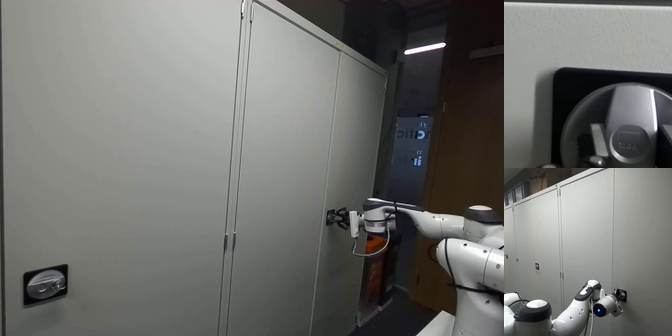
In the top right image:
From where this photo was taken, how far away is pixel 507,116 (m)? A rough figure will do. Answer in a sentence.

It's roughly 0.19 m from the lens.

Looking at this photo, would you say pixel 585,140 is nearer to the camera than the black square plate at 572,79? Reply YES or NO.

YES.

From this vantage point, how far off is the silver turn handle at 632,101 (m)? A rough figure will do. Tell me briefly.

0.17 m or so.

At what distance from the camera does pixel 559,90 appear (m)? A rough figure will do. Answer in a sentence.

Its depth is about 0.18 m.

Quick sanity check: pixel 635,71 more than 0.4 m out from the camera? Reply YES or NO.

NO.

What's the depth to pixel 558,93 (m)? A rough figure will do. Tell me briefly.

About 0.18 m.

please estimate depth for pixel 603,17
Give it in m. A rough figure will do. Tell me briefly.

Around 0.18 m.

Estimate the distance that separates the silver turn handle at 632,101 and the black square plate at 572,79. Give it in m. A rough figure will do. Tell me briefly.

approx 0.04 m

